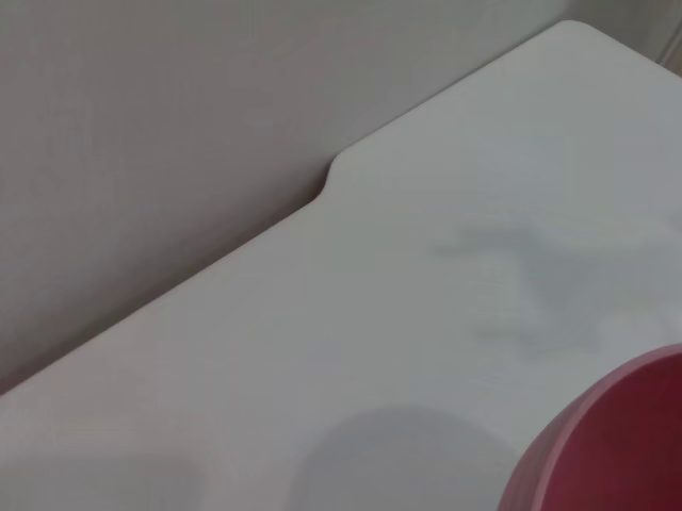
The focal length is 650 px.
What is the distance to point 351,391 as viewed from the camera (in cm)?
37.3

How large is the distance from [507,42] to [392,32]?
8.73 inches

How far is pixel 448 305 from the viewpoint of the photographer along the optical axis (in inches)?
16.74

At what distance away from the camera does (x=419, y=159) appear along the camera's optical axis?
51.9 cm

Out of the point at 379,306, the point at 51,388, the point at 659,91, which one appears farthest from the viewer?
the point at 659,91

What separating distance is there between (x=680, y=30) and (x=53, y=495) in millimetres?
1378

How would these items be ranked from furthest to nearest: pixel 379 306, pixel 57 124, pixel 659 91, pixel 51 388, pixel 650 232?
pixel 659 91, pixel 650 232, pixel 379 306, pixel 51 388, pixel 57 124

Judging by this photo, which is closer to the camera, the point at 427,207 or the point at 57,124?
the point at 57,124

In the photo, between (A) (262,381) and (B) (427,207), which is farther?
(B) (427,207)

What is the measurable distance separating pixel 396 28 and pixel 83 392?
314 mm

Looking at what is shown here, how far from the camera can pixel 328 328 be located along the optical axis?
399 millimetres

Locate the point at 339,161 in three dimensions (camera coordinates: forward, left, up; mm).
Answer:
(503, -4, 75)

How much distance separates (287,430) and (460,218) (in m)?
0.215

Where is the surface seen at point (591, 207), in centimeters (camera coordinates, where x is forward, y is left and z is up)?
(51.2, -20.2, 4.0)

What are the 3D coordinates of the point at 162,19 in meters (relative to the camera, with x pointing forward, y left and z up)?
(0.298, 0.078, 0.109)

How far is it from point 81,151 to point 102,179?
0.082 feet

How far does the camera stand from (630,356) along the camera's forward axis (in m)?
0.422

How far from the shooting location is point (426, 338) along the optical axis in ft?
1.330

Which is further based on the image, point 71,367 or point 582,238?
point 582,238

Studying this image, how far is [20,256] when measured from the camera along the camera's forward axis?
1.065 feet

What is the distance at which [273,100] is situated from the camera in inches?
15.79

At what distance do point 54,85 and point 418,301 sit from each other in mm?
248

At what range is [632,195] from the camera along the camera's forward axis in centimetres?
52.9
